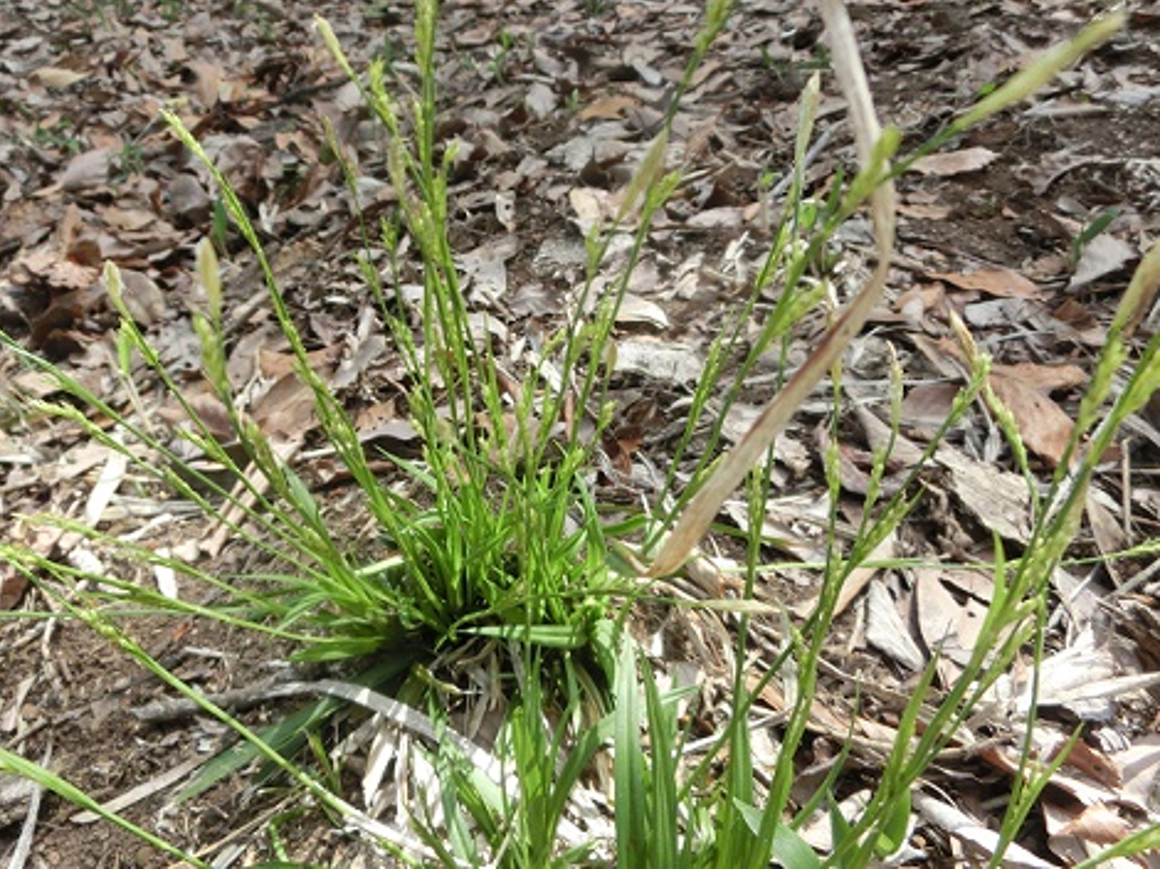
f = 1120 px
1. Give me the depth of the dead leaf fragment at <956, 161>. A rough figure will do. Tell me briefly.
Roughly 73 cm from the viewpoint.
2. I need the length of the dead leaf fragment at <956, 161>. A rough figure will do. Tell me briefly.
around 6 cm
